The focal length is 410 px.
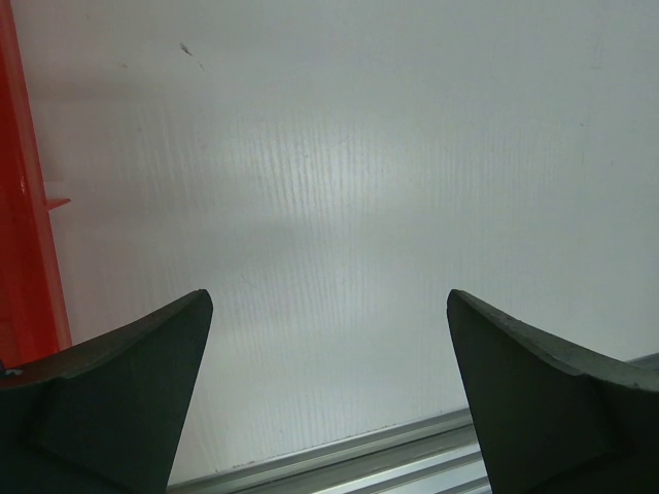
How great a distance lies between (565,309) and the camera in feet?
1.112

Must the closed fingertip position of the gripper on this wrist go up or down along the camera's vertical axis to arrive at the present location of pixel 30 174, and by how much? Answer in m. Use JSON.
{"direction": "up", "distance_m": 0.050}

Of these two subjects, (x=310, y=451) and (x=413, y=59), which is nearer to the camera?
(x=413, y=59)

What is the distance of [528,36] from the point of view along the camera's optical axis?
0.898 ft

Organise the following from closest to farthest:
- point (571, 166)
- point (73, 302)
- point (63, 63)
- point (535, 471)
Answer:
1. point (535, 471)
2. point (63, 63)
3. point (73, 302)
4. point (571, 166)

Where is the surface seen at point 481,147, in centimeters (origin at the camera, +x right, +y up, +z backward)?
(11.8, 8.0, -28.2)

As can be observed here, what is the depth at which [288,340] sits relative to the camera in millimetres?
276

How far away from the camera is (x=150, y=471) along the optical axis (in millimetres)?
103

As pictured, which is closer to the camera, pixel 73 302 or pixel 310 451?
pixel 73 302

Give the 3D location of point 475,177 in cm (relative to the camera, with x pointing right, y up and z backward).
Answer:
(11.5, 6.0, -28.6)

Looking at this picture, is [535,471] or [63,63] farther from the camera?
[63,63]

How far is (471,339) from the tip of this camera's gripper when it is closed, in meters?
0.057

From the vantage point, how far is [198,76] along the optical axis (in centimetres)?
22.4

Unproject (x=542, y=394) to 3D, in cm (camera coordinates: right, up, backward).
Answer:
(4.7, -2.8, -8.1)

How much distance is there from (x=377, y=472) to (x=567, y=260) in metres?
0.237

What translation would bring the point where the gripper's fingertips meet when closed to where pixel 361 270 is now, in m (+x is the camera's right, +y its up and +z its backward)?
(0.032, 0.009, -0.130)

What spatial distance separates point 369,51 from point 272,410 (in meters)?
0.249

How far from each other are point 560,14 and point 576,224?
158 millimetres

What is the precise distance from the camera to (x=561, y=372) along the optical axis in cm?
7.4

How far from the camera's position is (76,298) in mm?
231

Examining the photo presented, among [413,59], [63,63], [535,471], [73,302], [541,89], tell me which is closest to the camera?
[535,471]

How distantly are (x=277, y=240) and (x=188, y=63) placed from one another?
11.3 cm

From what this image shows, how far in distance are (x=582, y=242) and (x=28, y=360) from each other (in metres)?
0.380

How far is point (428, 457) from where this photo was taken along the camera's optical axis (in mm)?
340

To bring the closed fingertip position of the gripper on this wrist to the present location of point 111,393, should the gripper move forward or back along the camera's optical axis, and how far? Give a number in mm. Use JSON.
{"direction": "back", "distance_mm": 64}

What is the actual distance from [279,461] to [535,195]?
0.924 ft

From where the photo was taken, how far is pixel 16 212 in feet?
0.486
